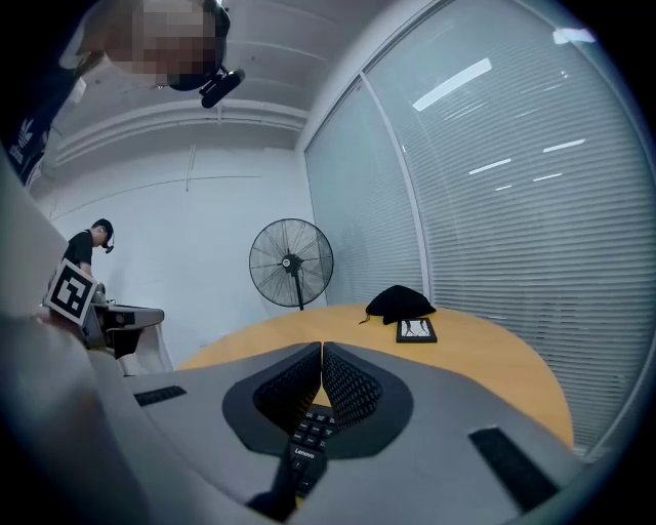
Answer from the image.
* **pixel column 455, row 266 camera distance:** 0.56 metres.
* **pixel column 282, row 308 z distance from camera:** 1.58 metres.
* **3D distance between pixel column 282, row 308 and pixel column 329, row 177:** 1.35 metres.
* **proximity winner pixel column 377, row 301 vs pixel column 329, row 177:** Pixel column 377, row 301.
